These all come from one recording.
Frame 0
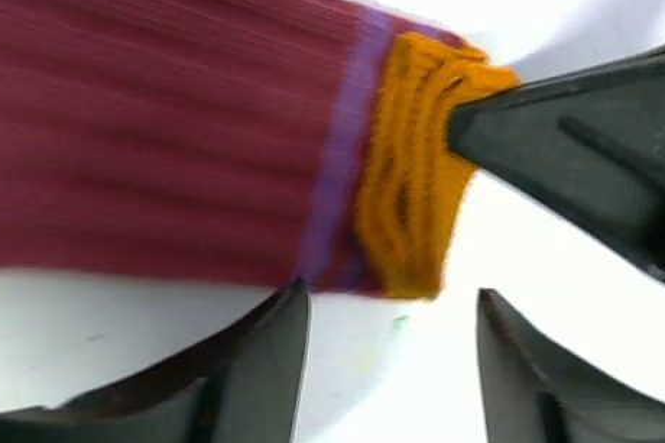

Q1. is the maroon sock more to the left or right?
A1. left

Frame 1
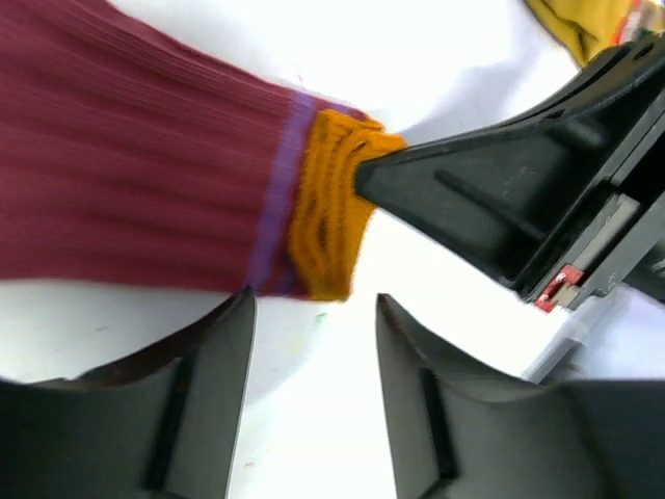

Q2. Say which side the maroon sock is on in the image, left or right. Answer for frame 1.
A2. left

